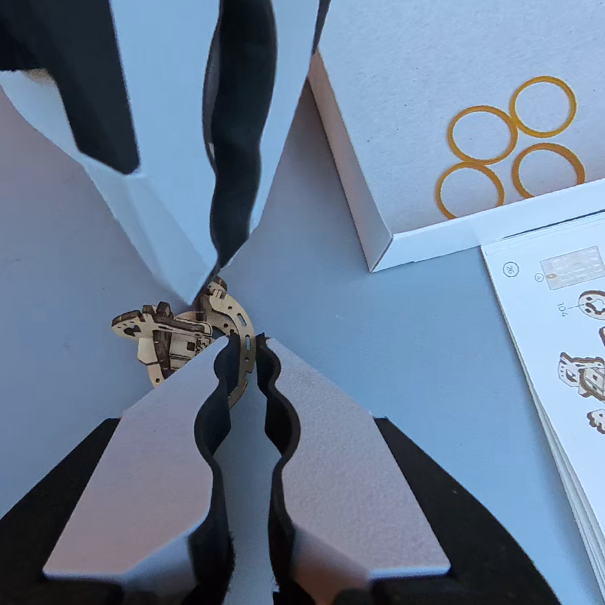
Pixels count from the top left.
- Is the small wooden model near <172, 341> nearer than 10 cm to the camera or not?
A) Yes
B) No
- B
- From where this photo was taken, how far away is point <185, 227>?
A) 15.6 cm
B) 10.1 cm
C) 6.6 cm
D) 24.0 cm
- B
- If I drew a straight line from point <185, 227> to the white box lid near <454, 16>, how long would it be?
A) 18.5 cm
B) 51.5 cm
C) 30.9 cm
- A
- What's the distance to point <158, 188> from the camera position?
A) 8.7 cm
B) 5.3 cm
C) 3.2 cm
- A
